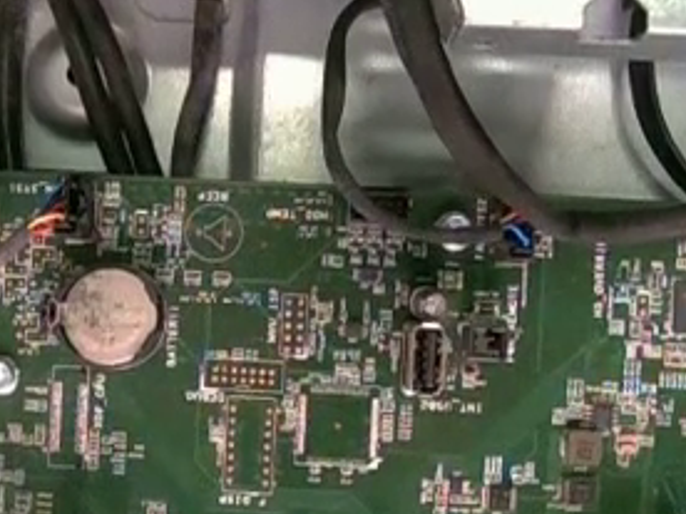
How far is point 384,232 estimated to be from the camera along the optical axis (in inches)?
8.26

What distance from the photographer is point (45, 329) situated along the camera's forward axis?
204 mm

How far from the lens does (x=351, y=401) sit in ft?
0.678

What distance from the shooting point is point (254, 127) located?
0.739 feet

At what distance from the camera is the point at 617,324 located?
21.0cm

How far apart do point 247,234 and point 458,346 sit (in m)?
0.050

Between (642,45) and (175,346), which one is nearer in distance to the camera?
(642,45)

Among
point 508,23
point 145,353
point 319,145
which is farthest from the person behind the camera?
point 319,145

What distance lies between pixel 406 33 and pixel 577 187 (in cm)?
9.7

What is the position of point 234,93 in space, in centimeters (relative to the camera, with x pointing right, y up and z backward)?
(-2.5, 3.7, -22.6)

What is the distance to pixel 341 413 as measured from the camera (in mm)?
206

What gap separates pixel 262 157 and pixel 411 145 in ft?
0.110

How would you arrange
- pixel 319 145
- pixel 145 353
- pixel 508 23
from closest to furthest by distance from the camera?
pixel 508 23 → pixel 145 353 → pixel 319 145

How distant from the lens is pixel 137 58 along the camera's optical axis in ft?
0.750

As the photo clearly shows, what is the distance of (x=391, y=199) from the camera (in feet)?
0.679

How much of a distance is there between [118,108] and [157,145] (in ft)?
0.042

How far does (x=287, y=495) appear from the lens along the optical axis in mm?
205

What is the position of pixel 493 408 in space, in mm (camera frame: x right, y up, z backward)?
(31, -32, -208)

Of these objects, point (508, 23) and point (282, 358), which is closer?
point (508, 23)

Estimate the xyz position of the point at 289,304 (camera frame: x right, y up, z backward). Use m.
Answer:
(-0.011, -0.010, -0.207)

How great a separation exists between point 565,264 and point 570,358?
2.0cm

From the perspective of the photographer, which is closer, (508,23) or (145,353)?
(508,23)

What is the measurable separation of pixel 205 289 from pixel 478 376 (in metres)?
0.060
